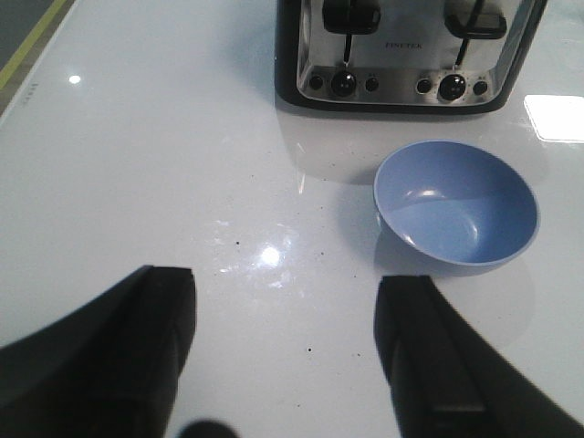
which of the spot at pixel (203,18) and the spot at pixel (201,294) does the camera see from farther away The spot at pixel (203,18).
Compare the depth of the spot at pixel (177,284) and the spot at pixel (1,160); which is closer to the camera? The spot at pixel (177,284).
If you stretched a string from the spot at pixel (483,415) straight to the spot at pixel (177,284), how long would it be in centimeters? 7 cm.
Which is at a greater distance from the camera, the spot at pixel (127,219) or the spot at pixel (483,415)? The spot at pixel (127,219).
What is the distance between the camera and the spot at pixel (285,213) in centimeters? 43 cm.
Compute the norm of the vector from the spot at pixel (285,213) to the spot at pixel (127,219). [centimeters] 15 cm.
